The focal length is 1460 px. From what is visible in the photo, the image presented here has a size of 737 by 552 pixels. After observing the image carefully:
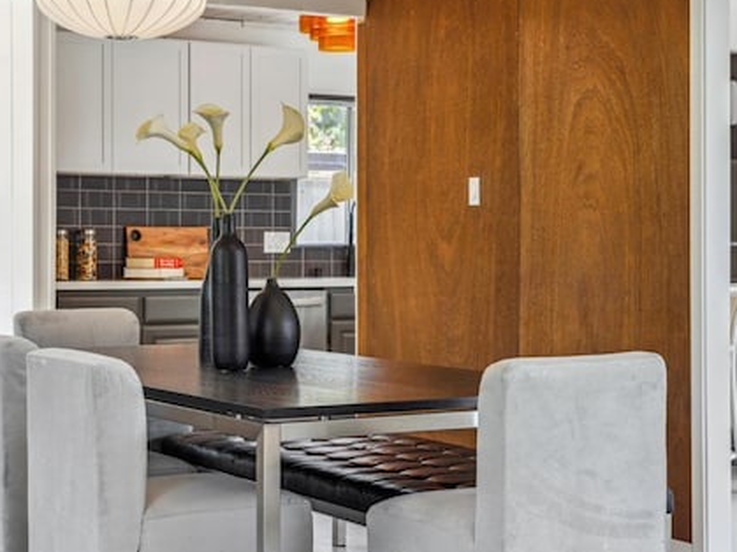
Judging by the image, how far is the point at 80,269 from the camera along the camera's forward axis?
27.3 feet

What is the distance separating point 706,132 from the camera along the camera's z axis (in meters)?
4.99

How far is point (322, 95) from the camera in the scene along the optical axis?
9.30 meters

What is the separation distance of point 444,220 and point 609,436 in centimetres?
307

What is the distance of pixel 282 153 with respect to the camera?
871 centimetres

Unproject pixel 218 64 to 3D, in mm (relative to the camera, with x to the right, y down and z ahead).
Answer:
(-869, -1232, 8478)

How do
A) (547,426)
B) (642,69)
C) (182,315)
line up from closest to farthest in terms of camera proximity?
1. (547,426)
2. (642,69)
3. (182,315)

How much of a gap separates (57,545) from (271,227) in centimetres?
569

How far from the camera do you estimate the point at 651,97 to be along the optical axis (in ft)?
17.1

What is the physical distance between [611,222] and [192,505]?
97.4 inches

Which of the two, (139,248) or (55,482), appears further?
(139,248)

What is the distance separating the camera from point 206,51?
8432 millimetres

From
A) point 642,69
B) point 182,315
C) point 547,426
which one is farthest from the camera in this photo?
point 182,315

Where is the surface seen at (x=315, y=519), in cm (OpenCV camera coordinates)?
(-21, 97, 584)

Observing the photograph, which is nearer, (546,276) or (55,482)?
(55,482)

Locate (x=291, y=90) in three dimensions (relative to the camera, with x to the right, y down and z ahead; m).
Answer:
(-0.46, -1.11, 8.69)

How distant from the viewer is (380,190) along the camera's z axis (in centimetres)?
653

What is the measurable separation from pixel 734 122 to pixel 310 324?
4002 millimetres

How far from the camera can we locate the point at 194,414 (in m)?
3.58

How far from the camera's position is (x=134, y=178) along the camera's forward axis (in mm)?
8541

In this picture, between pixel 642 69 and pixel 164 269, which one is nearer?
pixel 642 69

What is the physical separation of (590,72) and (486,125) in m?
0.55

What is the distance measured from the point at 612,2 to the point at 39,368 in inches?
109
